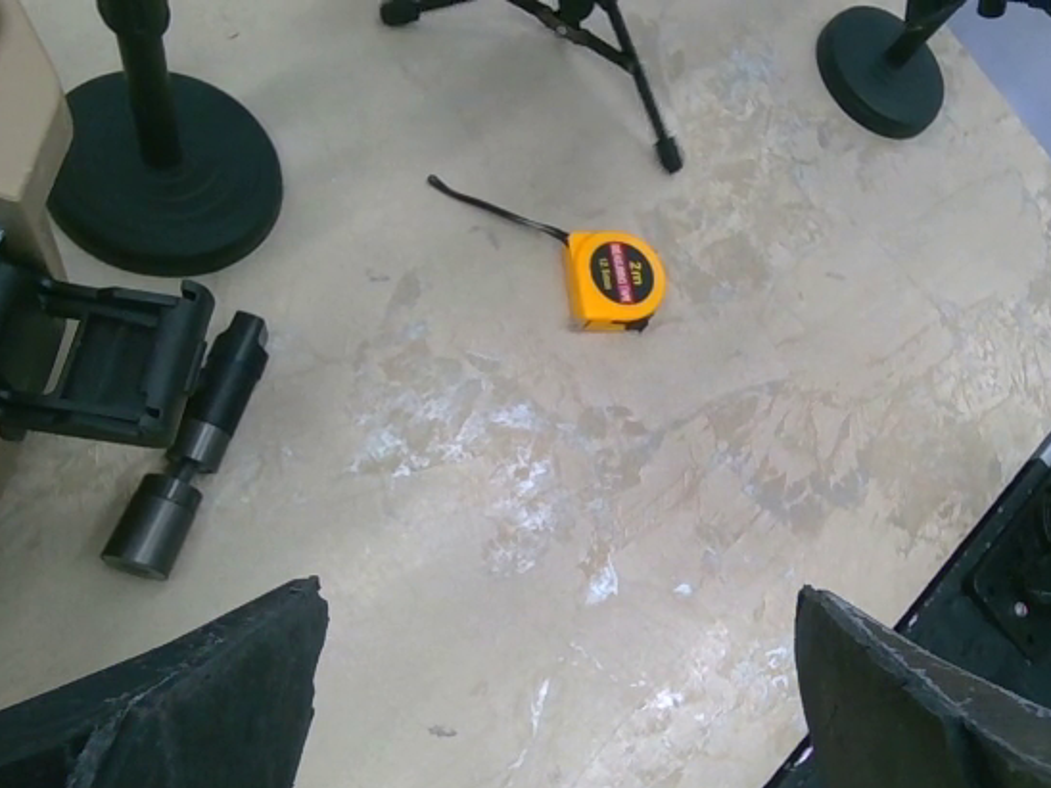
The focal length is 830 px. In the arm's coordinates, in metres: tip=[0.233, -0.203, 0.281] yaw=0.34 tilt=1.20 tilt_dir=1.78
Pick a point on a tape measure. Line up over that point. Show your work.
Tape measure: pixel (612, 263)
Going straight down, the gripper lands at: (395, 696)
Gap right in the picture ≈ 0.099 m
Gap up in the picture ≈ 0.241 m
Picture right, in the arm's axes = (cos(yaw), sin(yaw)) = (cos(0.34), sin(0.34)) = (0.943, 0.333)
Picture up, in the arm's axes = (-sin(yaw), cos(yaw)) = (-0.333, 0.943)
Move = gap right · picture right + gap up · picture up = 0.099 · (0.943, 0.333) + 0.241 · (-0.333, 0.943) = (0.013, 0.260) m
Goal = tip + move = (0.233, -0.203) + (0.013, 0.260) = (0.246, 0.057) m
Distance to move = √(0.013² + 0.260²) = 0.260 m
Lined up before the move (within 0.02 m)? 0.260 ≥ 0.02, so no
